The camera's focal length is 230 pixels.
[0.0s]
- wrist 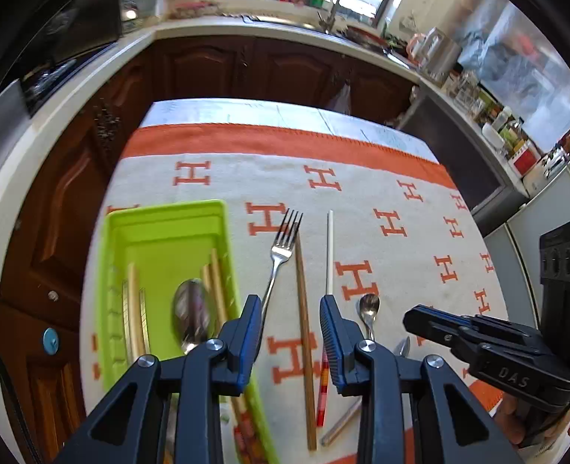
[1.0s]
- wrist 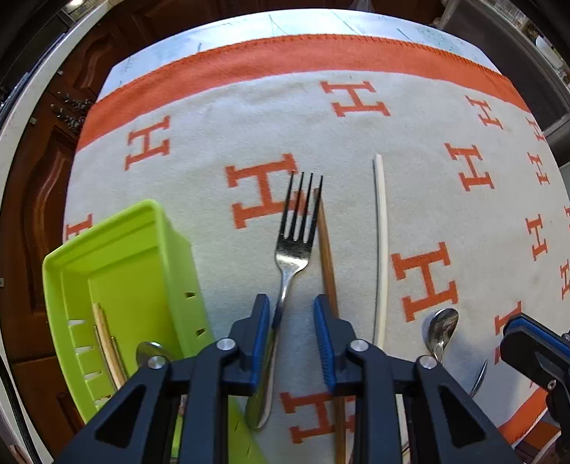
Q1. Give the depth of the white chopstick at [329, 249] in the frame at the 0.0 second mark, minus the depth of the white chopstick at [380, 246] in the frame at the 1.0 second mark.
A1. 12.4cm

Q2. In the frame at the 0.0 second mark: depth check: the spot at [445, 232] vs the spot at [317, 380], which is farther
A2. the spot at [445, 232]

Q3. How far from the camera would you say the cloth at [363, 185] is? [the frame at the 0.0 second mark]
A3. 33.3cm

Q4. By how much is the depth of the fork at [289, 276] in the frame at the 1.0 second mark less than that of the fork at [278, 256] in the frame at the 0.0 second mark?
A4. 10.6cm

